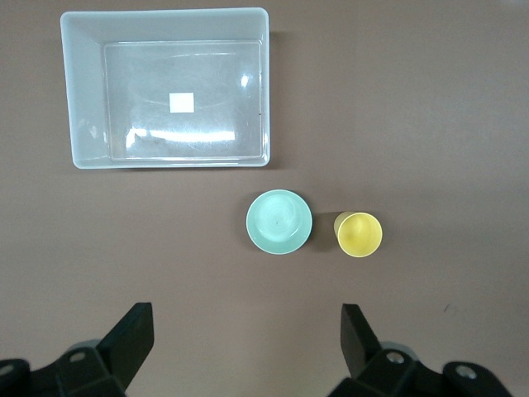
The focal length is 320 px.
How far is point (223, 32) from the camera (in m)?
0.550
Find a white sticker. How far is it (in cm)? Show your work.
Pixel: (180, 101)
Opposite edges: (169, 102), (193, 102)
Apparent span = 193 - 169 = 24 px
Physical span ≈ 4.5 cm
Depth = focal length × physical span / apparent span = 320 × 4.5 / 24 = 60.0 cm
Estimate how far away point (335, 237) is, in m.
0.631
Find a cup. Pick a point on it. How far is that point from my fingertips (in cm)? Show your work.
Where the fingertips would meet: pixel (246, 323), depth ≈ 16.4 cm
Cup: pixel (357, 229), depth ≈ 59.7 cm
Forward = object depth - fingertip depth = 59.7 - 16.4 = 43.3 cm
Right of the fingertips ≈ 17.9 cm
Down from the fingertips ≈ -1.1 cm
Distance = √(forward² + right² + down²) = √(43.3² + 17.9² + (-1.1)²) = 46.9 cm
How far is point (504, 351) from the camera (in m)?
0.656
